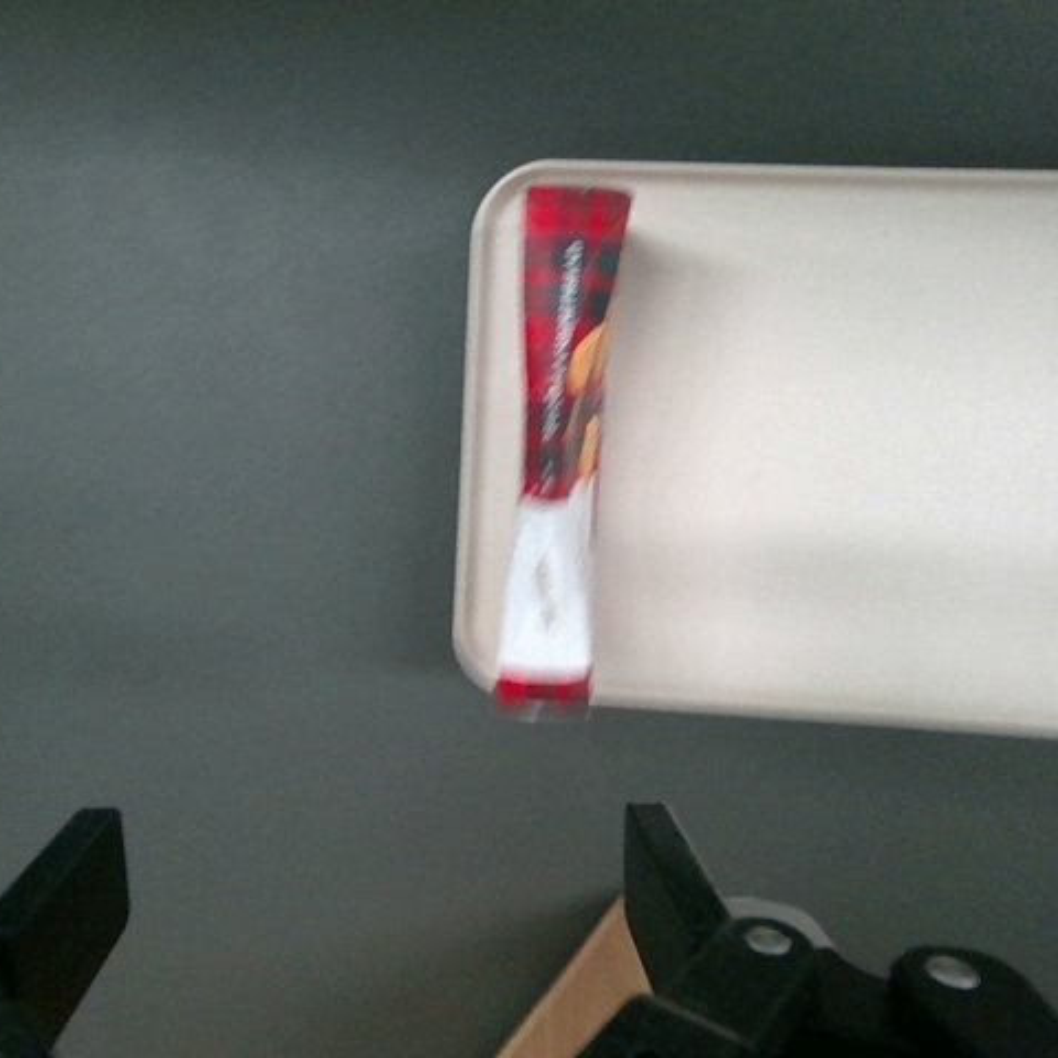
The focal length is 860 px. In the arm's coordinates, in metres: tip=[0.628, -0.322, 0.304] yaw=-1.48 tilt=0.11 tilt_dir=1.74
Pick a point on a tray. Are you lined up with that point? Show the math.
Tray: pixel (862, 486)
Going straight down, the gripper lands at: (465, 545)
Offset right in the picture ≈ 0.195 m
Offset up in the picture ≈ 0.030 m
Picture right, in the arm's axes = (cos(yaw), sin(yaw)) = (cos(-1.48), sin(-1.48)) = (0.091, -0.996)
Picture up, in the arm's axes = (-sin(yaw), cos(yaw)) = (0.996, 0.091)
Move = offset right × picture right + offset up × picture up = 0.195 × (0.091, -0.996) + 0.030 × (0.996, 0.091) = (0.048, -0.191) m
Target = tip + move = (0.628, -0.322) + (0.048, -0.191) = (0.676, -0.513) m
Length of the move = √(0.048² + (-0.191)²) = 0.197 m
Lined up (within 0.02 m)? 0.197 ≥ 0.02, so no
